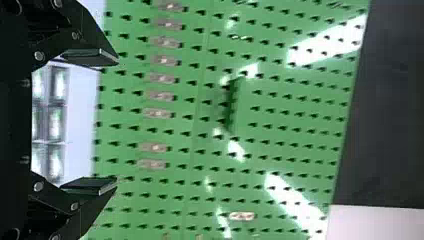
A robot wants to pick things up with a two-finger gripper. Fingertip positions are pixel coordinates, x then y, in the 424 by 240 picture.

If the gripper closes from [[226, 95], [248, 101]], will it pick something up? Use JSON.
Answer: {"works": true}

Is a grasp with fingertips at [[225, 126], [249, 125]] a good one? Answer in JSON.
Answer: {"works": false, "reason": "off_balance"}

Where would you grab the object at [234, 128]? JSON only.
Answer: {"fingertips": [[224, 104], [247, 112]]}

